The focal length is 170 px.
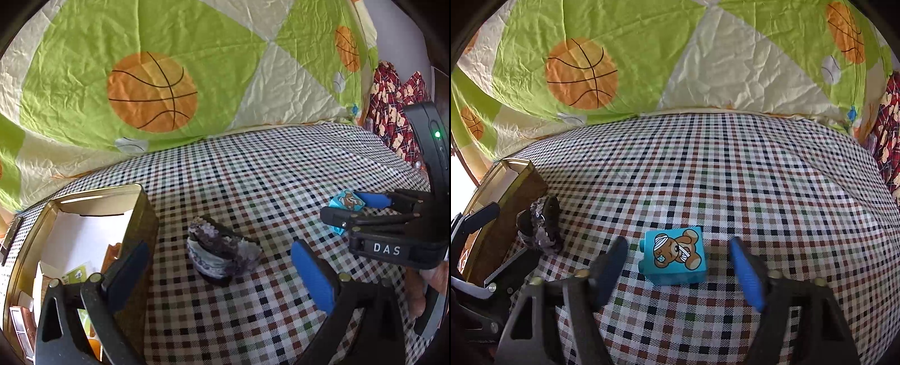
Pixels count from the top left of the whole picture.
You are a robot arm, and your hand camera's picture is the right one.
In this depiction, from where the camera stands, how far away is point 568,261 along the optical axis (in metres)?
0.130

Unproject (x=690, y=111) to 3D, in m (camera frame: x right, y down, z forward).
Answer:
(0.023, -0.149, 0.289)

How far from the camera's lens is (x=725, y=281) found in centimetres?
11.2

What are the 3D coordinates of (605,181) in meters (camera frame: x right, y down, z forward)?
(-0.090, -0.014, 0.200)

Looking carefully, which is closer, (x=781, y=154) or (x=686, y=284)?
(x=686, y=284)

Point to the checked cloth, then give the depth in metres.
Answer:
(732, 174), 0.186 metres

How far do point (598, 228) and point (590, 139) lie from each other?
0.668 ft

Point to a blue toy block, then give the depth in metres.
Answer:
(674,257), 0.099 metres

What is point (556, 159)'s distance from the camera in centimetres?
25.9

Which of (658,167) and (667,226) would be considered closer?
(667,226)

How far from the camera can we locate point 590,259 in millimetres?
132

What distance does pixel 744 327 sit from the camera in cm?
8.6

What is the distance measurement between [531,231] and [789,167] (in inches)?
11.80

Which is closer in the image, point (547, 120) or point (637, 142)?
point (637, 142)

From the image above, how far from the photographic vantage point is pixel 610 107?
27.6cm

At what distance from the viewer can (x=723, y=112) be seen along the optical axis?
284mm

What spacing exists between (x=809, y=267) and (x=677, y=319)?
4.53 inches

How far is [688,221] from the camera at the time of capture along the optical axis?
5.93 inches

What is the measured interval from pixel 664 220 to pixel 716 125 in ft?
0.621
